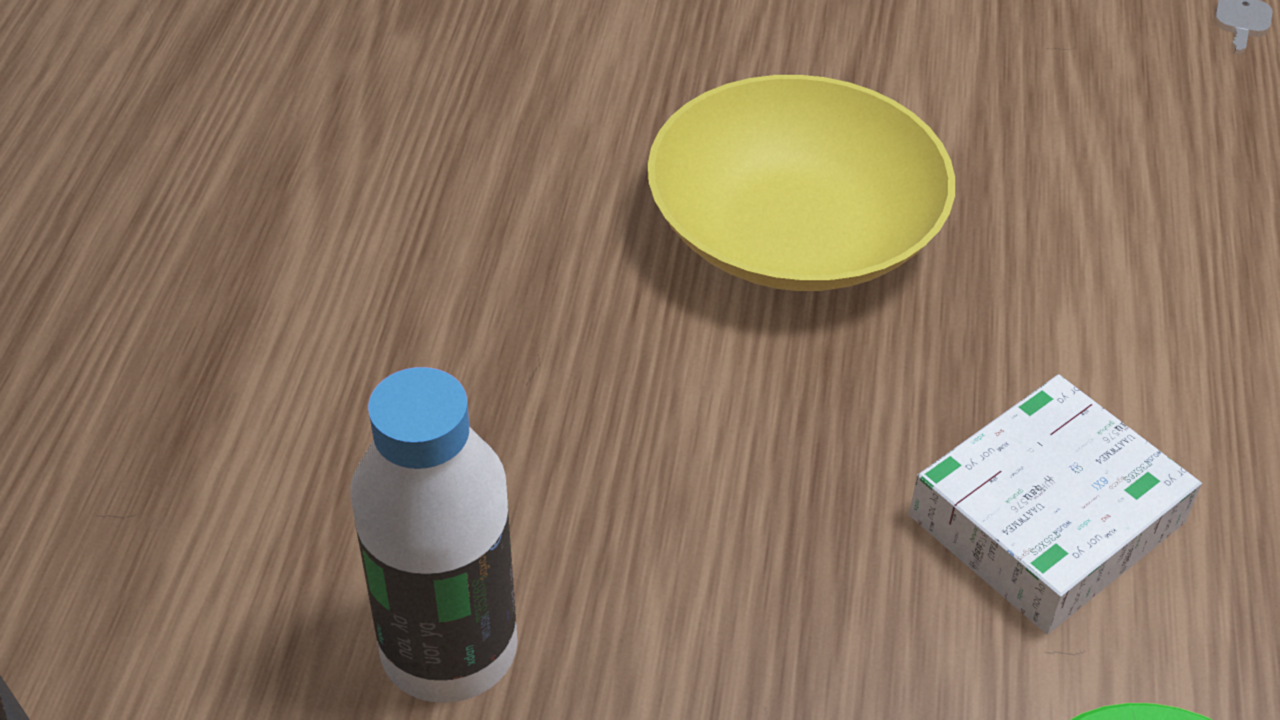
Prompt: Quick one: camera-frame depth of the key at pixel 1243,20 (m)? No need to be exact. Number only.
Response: 0.87

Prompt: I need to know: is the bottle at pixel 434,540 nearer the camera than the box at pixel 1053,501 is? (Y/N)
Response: Y

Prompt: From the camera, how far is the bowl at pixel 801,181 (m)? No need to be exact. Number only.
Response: 0.78

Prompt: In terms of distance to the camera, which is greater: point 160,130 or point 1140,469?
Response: point 160,130

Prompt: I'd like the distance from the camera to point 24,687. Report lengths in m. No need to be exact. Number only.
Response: 0.60

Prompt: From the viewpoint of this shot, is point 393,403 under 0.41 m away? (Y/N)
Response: N

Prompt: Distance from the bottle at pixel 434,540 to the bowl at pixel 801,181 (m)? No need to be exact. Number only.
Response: 0.32

